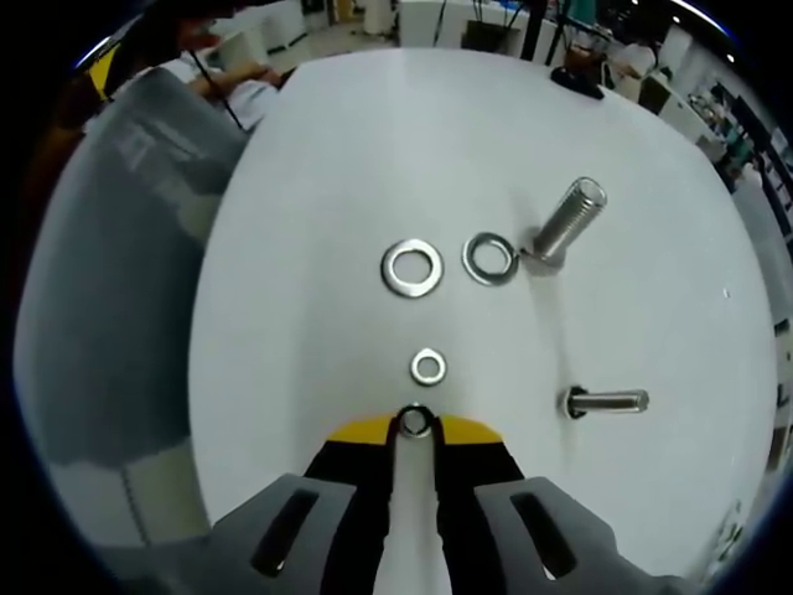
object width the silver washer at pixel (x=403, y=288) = 35 millimetres
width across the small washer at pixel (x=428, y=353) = 19 millimetres
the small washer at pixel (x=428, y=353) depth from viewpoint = 133 millimetres
